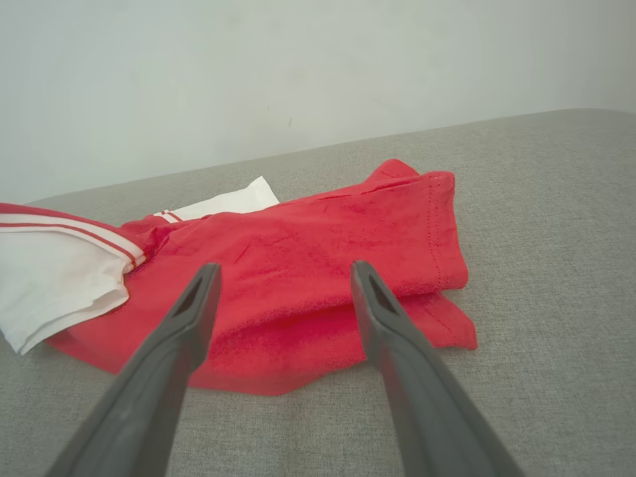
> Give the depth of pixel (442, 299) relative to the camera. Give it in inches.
Maybe 7.9 in.
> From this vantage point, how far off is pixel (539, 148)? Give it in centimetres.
Close to 35.3 cm.
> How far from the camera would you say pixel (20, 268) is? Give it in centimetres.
23.9 cm or so.
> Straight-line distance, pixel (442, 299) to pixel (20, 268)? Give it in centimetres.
I get 31.8 cm.
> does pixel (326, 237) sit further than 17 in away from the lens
No.
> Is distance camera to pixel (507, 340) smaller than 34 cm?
Yes.
